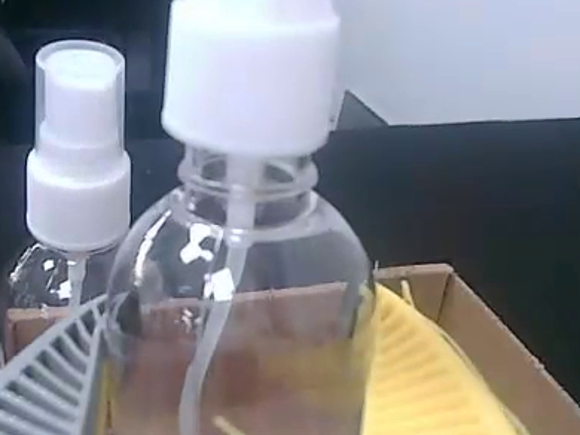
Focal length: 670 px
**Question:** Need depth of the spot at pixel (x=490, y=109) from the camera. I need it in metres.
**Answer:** 0.945

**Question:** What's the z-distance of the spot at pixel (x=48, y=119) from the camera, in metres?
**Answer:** 0.134

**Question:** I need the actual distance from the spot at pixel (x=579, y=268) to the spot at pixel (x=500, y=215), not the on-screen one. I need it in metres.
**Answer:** 0.055

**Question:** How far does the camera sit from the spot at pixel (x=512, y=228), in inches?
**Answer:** 16.1

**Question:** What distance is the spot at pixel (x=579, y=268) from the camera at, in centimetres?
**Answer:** 38.0

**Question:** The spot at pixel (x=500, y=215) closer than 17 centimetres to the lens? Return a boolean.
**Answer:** false

